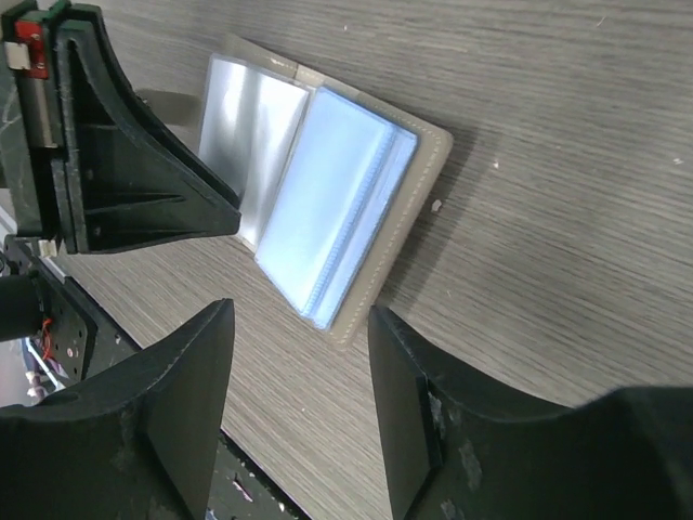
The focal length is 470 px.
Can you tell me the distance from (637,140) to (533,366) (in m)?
0.088

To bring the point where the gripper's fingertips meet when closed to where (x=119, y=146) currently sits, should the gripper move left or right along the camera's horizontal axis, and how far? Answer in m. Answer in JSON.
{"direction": "left", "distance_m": 0.085}

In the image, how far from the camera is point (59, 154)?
186mm

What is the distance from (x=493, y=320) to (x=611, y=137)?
7.8cm

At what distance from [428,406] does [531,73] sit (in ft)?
0.487

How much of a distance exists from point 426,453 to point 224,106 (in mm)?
222

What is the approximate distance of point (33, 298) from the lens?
0.415 meters

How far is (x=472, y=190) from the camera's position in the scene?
0.195 m

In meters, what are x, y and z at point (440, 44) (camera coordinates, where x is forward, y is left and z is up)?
(0.197, -0.038, 0.089)

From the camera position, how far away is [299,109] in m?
0.231

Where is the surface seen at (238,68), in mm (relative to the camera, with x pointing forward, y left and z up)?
(238, 56, 99)

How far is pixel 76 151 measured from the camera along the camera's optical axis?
0.185 metres

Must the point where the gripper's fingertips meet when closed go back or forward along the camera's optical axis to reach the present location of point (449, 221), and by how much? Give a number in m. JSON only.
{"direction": "forward", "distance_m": 0.053}

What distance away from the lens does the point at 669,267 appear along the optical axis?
0.527 ft

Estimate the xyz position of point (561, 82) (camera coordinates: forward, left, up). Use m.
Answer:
(0.173, -0.076, 0.063)

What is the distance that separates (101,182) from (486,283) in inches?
6.90

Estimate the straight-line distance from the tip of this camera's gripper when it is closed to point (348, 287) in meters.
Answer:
0.072

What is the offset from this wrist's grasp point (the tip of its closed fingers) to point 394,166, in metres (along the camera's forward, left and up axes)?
(0.052, -0.036, 0.057)

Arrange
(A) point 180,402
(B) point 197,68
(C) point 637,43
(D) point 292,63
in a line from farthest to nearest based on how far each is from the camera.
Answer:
1. (B) point 197,68
2. (D) point 292,63
3. (C) point 637,43
4. (A) point 180,402

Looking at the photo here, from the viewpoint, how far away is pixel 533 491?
5.0cm

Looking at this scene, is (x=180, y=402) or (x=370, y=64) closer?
(x=180, y=402)

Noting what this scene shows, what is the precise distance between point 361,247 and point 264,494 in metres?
0.176

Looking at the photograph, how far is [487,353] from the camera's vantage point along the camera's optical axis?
19.8 cm

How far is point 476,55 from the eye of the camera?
18.9 centimetres

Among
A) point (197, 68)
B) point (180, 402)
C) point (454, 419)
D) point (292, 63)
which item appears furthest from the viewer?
point (197, 68)

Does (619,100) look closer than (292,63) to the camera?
Yes
